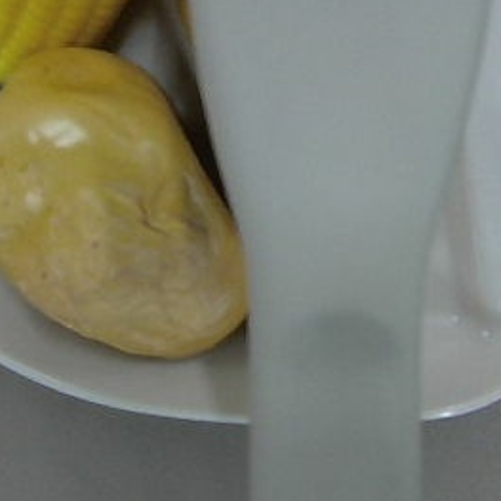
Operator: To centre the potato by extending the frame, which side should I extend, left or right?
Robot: Left.
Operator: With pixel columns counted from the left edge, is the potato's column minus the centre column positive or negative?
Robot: Negative.
